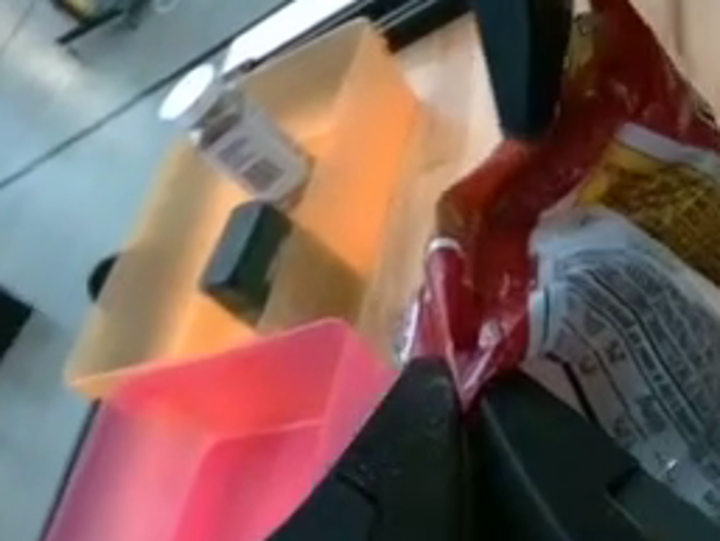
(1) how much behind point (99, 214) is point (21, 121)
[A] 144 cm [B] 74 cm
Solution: A
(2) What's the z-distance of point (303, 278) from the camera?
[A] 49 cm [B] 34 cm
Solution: A
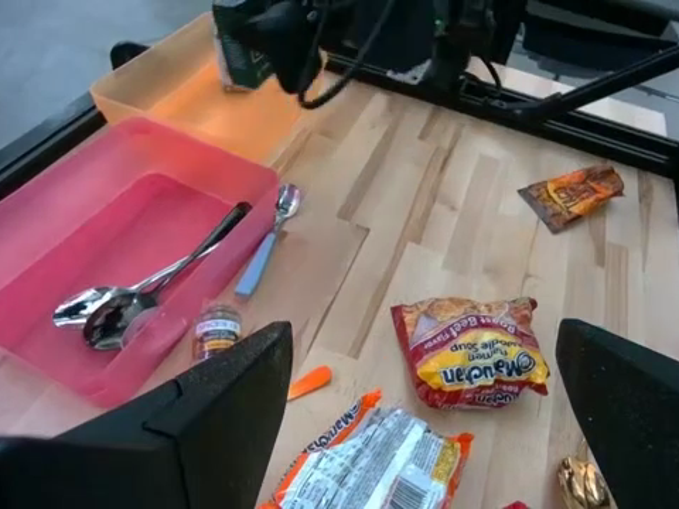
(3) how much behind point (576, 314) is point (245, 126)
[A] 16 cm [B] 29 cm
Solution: A
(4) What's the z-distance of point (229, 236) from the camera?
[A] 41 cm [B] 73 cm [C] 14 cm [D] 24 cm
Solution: A
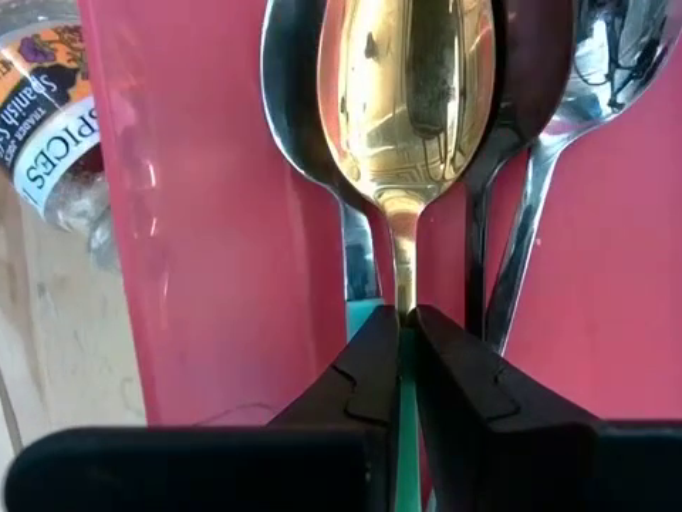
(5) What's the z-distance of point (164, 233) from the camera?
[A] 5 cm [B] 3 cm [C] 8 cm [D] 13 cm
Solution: D
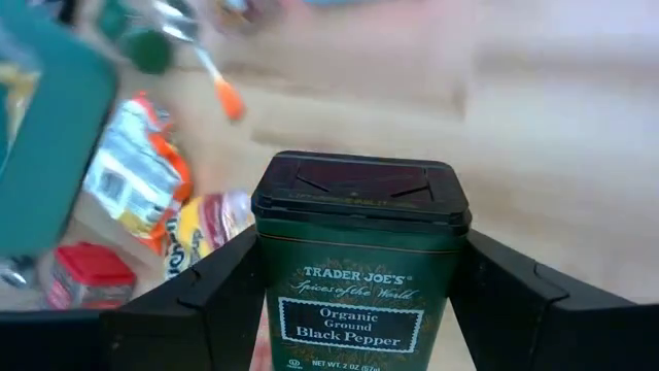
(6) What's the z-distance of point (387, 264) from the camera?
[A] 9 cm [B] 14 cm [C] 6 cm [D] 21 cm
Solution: A
